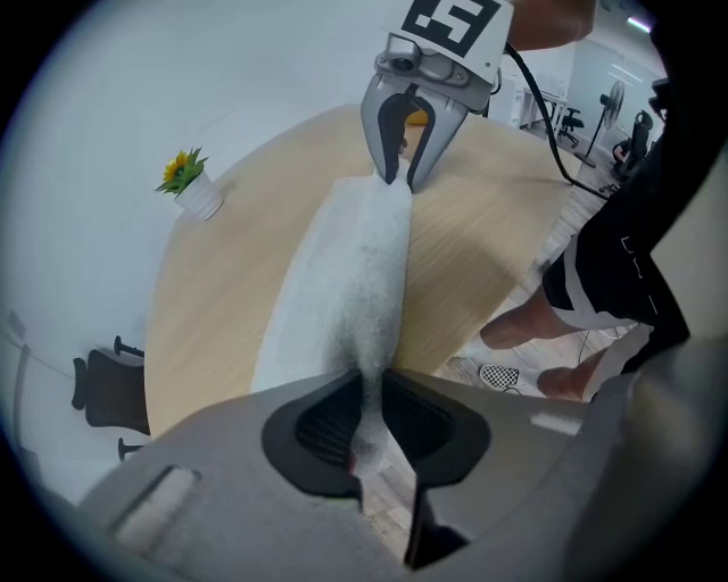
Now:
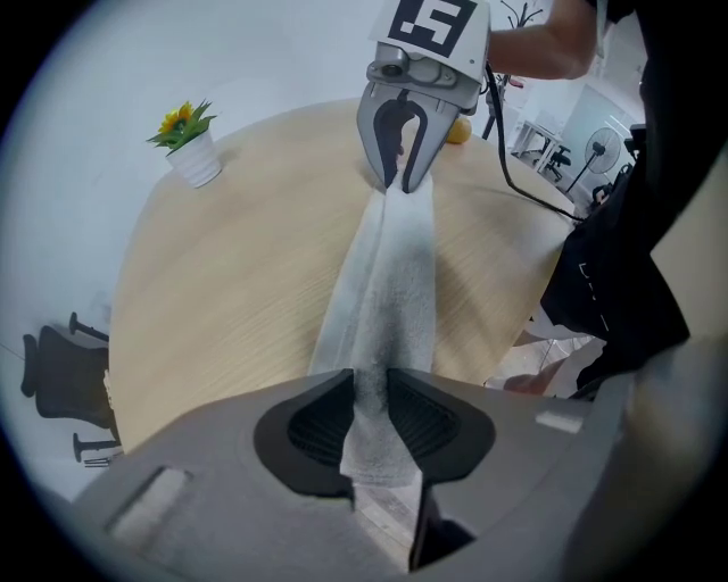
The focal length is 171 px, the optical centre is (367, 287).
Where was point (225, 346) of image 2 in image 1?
[215, 343]
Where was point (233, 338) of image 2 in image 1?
[220, 337]
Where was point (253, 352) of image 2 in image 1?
[230, 347]
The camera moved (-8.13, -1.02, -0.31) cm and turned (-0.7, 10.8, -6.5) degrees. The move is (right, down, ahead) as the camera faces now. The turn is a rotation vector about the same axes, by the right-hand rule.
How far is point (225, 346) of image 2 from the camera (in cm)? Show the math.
Same point in image 1: (215, 343)
Lens distortion: too large to triangulate
Depth by eye: about 12.3 cm
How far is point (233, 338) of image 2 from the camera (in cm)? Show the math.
Same point in image 1: (220, 337)
Lens distortion: too large to triangulate
Depth by eye: about 12.6 cm
